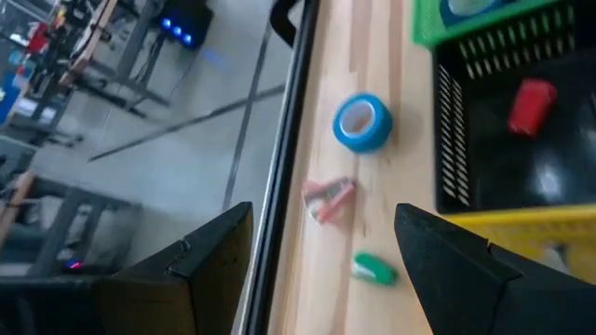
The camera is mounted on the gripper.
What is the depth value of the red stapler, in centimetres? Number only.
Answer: 22.2
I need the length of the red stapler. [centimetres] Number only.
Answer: 4.1
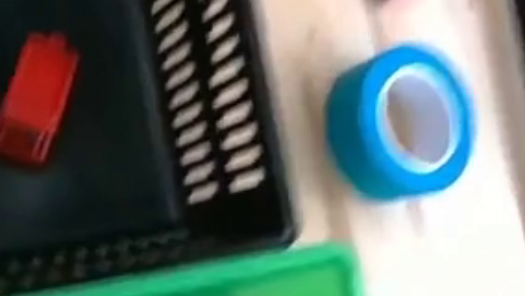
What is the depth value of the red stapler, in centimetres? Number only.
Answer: 17.7
